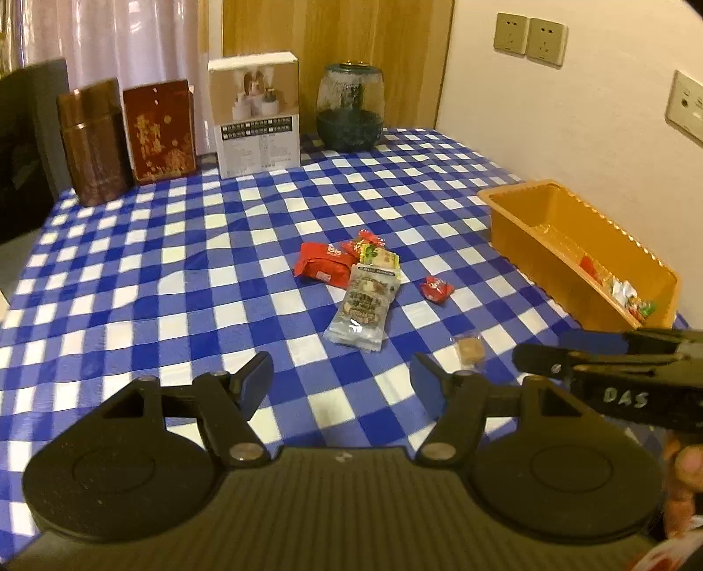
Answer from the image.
Q1. For my lab report, what is the width of the red packet near x=320, y=262?
A1. 0.036 m

Q2. In this picture, how far from the camera is the red packet near x=320, y=262?
A2. 0.308 m

Q3. From the image, estimate how long the red packet near x=320, y=262 really is.
A3. 0.052 m

